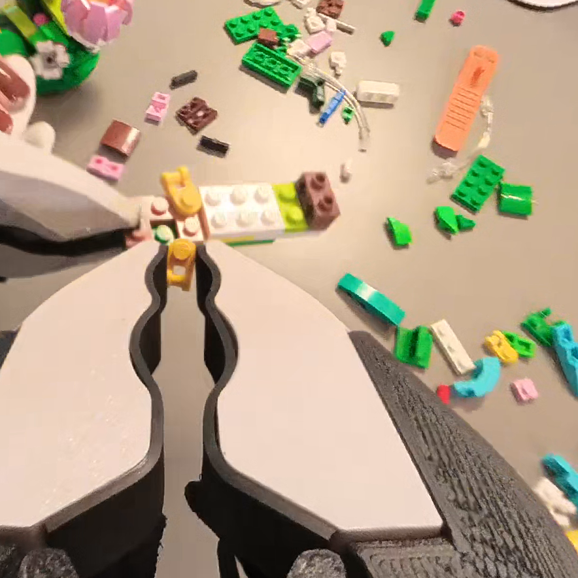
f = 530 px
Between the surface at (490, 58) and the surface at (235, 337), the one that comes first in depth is the surface at (235, 337).
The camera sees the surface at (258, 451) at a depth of 0.07 m.
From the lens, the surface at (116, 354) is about 0.08 m away.
